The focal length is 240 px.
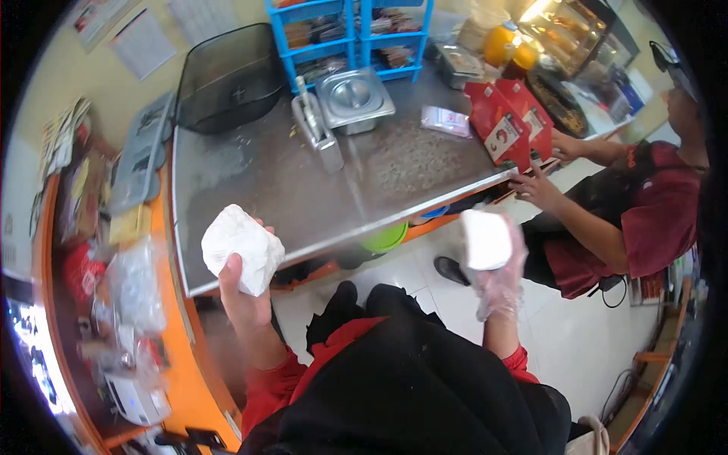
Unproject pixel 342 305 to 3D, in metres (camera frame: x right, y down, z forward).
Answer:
(-0.075, 0.372, 1.051)

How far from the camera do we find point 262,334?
0.24 meters

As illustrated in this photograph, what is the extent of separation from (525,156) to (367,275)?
3.291 ft

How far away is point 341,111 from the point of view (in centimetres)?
51.1

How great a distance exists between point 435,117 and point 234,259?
2.032ft

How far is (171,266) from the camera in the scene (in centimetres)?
53.1

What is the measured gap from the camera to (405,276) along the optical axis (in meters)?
1.26

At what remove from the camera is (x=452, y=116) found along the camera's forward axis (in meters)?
0.59

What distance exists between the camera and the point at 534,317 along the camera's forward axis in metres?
1.10

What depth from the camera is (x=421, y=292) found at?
1.27 m

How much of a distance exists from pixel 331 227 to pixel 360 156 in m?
0.20

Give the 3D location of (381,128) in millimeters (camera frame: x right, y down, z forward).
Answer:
(62, -267, 606)

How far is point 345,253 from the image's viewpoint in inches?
44.89

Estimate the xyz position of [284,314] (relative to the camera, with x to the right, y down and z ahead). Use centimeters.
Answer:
(-41.4, 49.5, 119.4)

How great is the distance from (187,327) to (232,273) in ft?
1.79

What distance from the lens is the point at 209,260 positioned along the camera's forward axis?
0.612 feet

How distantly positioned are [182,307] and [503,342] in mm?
763
